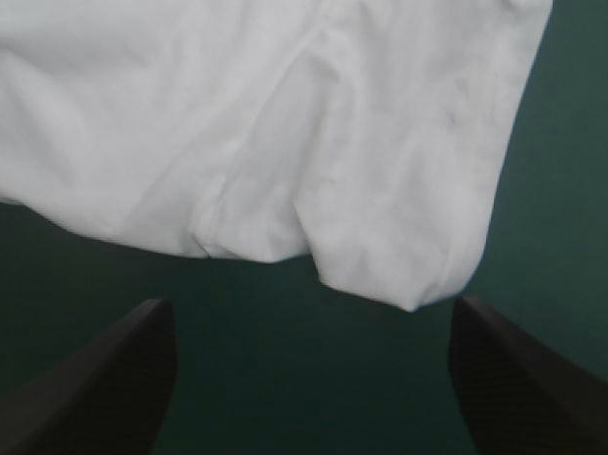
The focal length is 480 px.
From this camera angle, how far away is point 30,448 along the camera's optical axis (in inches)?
2.51

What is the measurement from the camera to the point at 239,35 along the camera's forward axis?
0.892 feet

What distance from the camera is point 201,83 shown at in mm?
278

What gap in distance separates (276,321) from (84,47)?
194mm

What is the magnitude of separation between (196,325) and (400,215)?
0.443 feet

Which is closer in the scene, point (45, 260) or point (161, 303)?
point (161, 303)

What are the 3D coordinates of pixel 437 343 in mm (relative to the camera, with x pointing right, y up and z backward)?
(73, -63, -271)

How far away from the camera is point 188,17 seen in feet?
0.892

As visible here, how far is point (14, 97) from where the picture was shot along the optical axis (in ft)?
0.908

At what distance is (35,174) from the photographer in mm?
281

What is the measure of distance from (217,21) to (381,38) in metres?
0.093

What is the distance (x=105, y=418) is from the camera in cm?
8.6

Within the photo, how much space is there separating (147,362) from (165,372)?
1.2cm

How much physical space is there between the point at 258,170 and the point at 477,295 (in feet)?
0.455

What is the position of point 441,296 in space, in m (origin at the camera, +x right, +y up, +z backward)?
(0.074, -0.037, -0.265)

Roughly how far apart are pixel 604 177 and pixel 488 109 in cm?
6.8

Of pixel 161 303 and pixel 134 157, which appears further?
pixel 134 157

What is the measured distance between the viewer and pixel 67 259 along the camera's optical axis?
0.978ft

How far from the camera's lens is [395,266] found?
0.267 metres

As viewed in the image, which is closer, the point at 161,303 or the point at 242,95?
the point at 161,303

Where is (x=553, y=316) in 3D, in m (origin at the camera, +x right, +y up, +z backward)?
(0.131, -0.047, -0.261)
